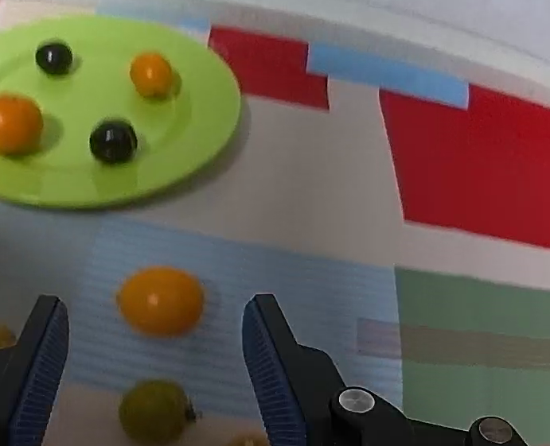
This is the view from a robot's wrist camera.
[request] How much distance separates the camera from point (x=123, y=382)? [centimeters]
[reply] Seen from the camera, point (x=123, y=382) lies at a depth of 19.9 centimeters.
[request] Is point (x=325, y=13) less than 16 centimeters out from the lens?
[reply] no
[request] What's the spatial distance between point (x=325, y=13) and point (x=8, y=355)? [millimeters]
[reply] Straight-line distance, point (x=325, y=13) to point (x=8, y=355): 385 millimeters.
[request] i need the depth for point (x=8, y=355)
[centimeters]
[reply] Point (x=8, y=355) sits 8.4 centimeters from the camera.
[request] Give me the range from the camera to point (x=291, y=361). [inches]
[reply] The depth of point (x=291, y=361) is 3.8 inches.
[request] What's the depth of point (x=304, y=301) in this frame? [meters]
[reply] Point (x=304, y=301) has a depth from the camera of 0.253 meters.
